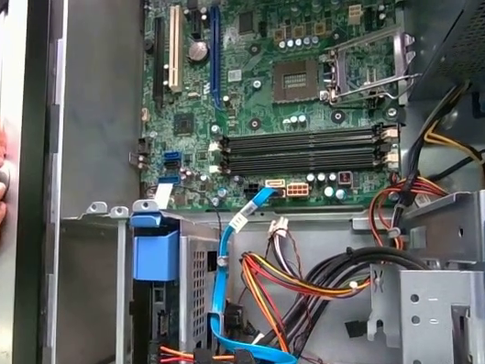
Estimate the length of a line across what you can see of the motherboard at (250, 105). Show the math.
True span ≈ 24.5 cm
Edge pixels: (142, 105), (398, 105)
Span in the image = 398 - 142 = 256 px
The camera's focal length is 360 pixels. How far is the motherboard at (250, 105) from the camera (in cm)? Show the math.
Distance from the camera = focal length * true span / span in the image = 360 * 24.5 / 256 = 34.5 cm
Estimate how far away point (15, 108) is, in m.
0.46
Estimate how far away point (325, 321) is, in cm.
33.1
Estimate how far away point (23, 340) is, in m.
0.22
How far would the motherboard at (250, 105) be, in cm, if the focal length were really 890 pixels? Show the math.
Distance from the camera = focal length * true span / span in the image = 890 * 24.5 / 256 = 85.2 cm
